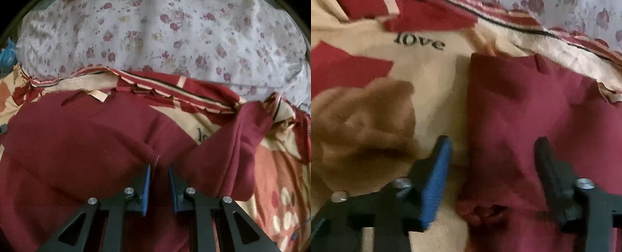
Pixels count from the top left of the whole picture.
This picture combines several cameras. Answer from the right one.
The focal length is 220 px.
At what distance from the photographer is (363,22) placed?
19.3 cm

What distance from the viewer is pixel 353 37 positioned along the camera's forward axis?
7.35 inches

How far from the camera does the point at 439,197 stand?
0.095 meters

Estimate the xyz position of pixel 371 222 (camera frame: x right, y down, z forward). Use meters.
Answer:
(-0.037, 0.038, 0.074)

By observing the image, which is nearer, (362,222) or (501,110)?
(362,222)

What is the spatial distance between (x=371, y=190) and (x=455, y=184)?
0.178 feet

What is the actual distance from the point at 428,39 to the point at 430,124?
10.5 cm

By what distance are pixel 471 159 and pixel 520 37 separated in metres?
0.193

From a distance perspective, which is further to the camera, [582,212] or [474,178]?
[474,178]

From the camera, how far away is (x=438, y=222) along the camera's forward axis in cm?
12.5

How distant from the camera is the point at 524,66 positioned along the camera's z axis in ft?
0.585

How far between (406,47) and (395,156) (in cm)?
11.6

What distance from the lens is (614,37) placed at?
0.266 meters

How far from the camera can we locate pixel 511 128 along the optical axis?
0.143 metres

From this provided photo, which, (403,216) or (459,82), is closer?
(403,216)

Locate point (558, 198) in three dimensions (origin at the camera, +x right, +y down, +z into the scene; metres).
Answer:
(0.033, 0.029, 0.074)

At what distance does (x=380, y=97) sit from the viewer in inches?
6.21
